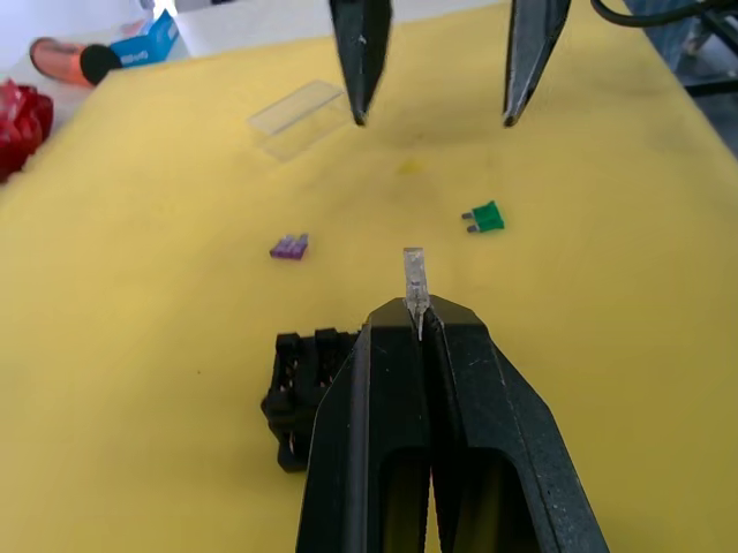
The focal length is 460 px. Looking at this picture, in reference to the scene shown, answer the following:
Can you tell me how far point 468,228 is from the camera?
232mm

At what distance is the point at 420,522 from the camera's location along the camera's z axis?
61mm

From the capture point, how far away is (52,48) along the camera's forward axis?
21.08 inches

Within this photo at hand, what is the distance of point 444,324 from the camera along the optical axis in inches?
2.99

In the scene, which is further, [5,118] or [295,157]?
[5,118]

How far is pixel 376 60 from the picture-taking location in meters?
0.143

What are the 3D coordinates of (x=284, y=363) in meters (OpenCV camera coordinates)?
(-0.033, 0.036, 0.172)

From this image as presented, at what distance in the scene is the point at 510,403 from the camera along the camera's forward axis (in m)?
0.064

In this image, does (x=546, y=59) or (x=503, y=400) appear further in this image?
(x=546, y=59)

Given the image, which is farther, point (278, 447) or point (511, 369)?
point (278, 447)

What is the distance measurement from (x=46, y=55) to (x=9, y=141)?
0.755 feet

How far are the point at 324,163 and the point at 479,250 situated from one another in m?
0.130

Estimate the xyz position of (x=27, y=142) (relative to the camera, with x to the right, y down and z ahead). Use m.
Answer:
(-0.299, -0.109, 0.391)

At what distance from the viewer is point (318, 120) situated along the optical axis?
333 mm

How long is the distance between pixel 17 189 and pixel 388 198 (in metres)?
0.331

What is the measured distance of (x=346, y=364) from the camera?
0.242ft

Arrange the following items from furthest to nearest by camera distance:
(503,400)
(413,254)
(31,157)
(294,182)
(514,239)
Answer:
(31,157)
(294,182)
(514,239)
(413,254)
(503,400)

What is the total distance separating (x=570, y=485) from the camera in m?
0.057

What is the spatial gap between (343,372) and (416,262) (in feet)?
0.139

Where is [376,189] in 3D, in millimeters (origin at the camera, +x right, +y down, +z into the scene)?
(4, -47, 271)

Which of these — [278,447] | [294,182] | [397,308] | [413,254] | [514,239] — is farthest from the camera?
[294,182]

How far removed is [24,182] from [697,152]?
49.3cm
